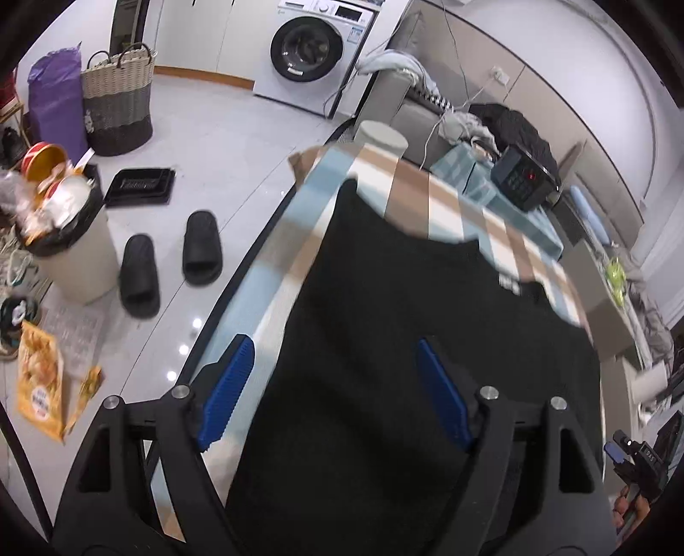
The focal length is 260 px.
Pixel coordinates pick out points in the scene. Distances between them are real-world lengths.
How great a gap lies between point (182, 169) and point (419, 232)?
1144 mm

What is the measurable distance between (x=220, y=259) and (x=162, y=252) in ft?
0.737

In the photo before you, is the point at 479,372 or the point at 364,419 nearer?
the point at 364,419

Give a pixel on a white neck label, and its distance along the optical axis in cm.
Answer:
[509,285], 33.5 cm

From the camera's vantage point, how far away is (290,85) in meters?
1.633

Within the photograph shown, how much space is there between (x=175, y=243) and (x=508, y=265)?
3.164 feet

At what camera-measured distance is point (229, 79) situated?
5.591 ft

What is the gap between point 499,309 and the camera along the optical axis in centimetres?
27.9

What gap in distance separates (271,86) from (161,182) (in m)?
1.375

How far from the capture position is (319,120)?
5.812 ft

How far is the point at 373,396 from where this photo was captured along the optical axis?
16.5cm

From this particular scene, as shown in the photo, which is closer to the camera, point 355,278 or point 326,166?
point 355,278

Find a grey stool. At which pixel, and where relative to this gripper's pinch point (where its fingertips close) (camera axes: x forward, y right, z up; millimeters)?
(381, 137), offset (1165, 256, 776)

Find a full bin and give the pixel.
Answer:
[64,240]

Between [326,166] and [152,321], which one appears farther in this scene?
[152,321]

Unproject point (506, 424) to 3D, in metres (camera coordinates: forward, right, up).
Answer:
(0.053, 0.048, -0.042)

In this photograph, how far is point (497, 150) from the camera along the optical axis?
1310mm

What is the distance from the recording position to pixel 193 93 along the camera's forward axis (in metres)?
1.533

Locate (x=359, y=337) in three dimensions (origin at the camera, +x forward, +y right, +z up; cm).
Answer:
(19.0, 1.8, -4.7)

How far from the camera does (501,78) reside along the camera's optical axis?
146.3cm

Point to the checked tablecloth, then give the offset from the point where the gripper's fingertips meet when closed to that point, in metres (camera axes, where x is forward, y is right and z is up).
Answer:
[411, 184], offset (0.317, 0.139, 0.196)

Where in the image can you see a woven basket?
(118, 103)

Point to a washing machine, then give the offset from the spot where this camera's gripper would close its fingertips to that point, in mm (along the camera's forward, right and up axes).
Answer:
(312, 47), offset (1218, -150, 1618)
